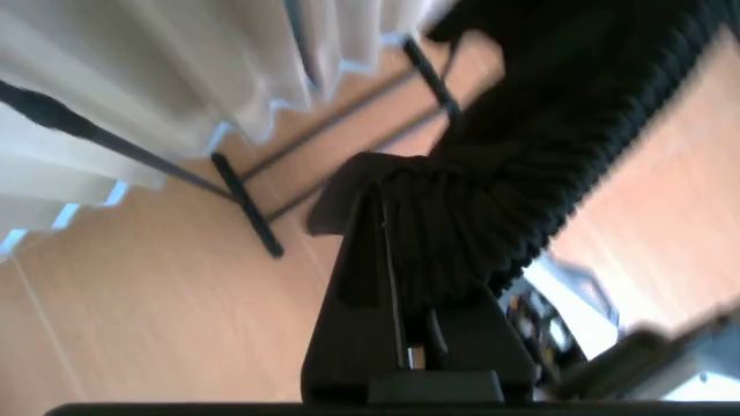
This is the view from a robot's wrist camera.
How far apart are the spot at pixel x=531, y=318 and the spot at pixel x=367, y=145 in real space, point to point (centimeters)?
They're about 73.5 cm apart.
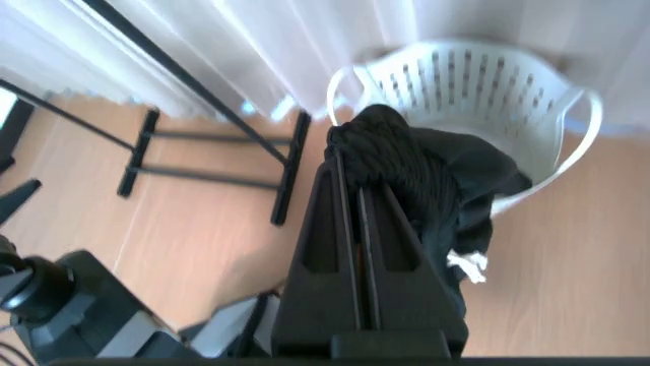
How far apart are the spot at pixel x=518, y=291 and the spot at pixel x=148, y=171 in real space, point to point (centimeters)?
They're about 136.9 cm apart.
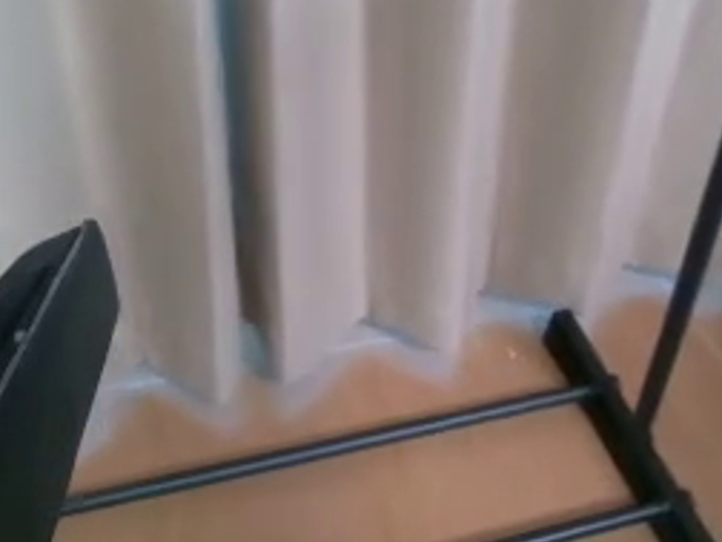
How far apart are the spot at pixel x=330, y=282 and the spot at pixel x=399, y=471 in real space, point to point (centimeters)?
They're about 21.7 cm apart.
